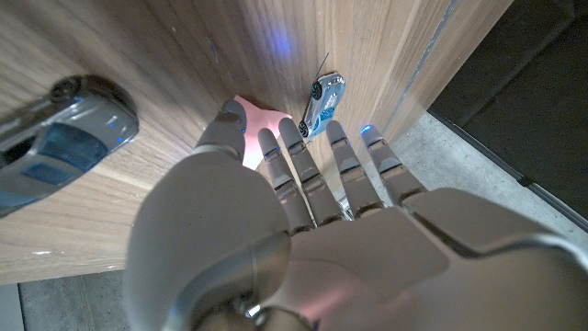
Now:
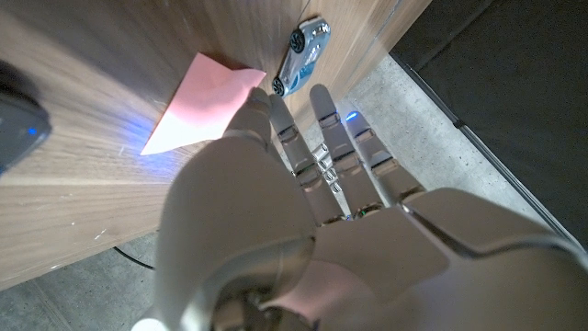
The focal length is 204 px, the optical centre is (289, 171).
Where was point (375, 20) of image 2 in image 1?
[397, 77]
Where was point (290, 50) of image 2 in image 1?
[312, 98]
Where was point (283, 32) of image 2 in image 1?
[304, 84]
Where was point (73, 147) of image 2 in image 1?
[147, 155]
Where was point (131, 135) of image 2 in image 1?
[184, 153]
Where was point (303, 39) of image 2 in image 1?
[321, 89]
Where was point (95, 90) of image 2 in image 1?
[167, 114]
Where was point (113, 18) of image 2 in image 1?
[185, 69]
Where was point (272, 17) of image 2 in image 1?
[293, 72]
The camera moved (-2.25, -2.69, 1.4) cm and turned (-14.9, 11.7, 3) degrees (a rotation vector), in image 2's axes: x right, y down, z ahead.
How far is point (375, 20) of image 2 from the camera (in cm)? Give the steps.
Same point in image 1: (397, 77)
Lens distortion: small, but non-square pixels can throw off triangulation
Depth ≈ 26.1 cm
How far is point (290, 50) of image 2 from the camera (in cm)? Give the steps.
Same point in image 1: (312, 98)
Lens distortion: small, but non-square pixels can throw off triangulation
Depth ≈ 16.5 cm
